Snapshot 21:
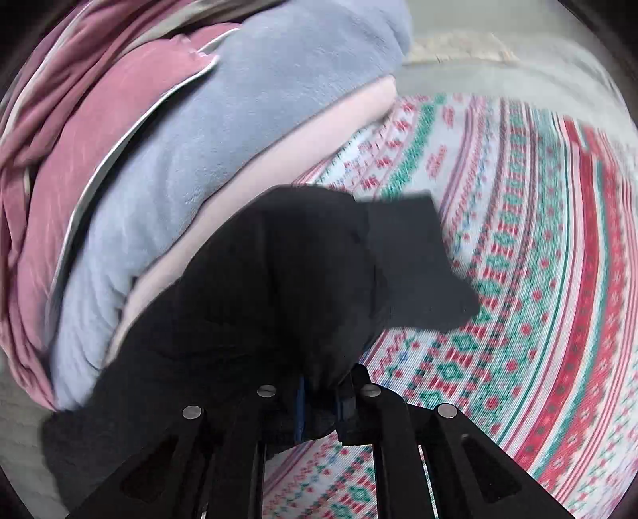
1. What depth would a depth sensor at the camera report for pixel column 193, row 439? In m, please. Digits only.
0.054
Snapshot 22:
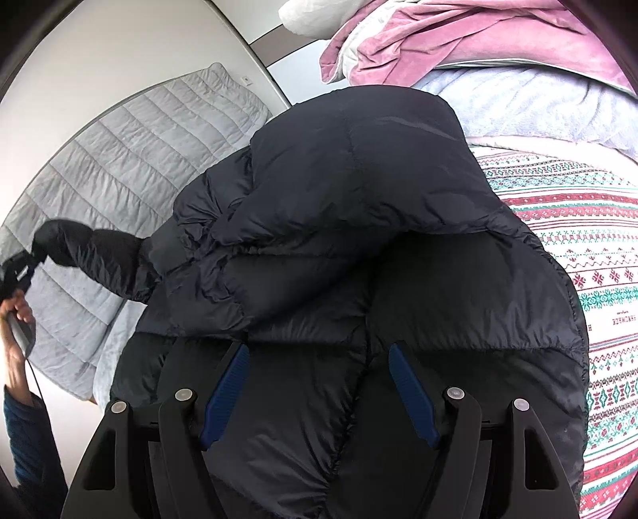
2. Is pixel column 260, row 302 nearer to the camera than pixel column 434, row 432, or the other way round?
pixel column 434, row 432
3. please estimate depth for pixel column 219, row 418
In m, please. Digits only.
0.070
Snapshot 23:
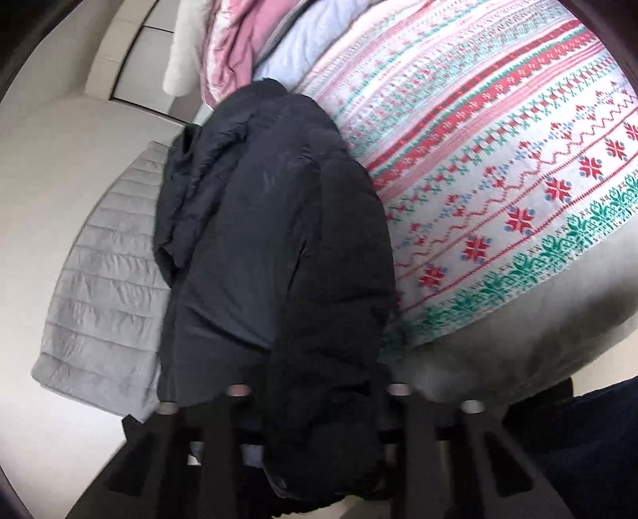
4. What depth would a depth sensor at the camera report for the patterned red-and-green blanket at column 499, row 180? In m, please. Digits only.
0.103
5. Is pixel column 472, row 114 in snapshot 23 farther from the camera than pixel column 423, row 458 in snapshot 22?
Yes.
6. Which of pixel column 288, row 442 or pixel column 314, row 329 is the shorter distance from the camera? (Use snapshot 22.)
pixel column 288, row 442
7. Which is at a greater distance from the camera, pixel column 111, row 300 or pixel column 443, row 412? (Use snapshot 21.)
pixel column 111, row 300
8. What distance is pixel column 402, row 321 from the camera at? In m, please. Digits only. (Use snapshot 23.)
0.141
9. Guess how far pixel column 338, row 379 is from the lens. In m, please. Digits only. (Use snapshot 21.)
0.094
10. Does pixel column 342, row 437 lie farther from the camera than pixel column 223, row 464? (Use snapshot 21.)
Yes.
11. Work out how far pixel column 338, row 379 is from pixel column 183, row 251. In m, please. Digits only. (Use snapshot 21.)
0.238
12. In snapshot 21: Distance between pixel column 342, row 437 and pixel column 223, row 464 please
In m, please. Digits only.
0.040
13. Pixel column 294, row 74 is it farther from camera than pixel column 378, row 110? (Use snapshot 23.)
Yes.
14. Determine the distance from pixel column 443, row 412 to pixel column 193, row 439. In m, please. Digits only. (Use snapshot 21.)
0.079
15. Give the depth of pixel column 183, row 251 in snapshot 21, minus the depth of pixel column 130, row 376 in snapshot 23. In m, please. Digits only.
-0.409
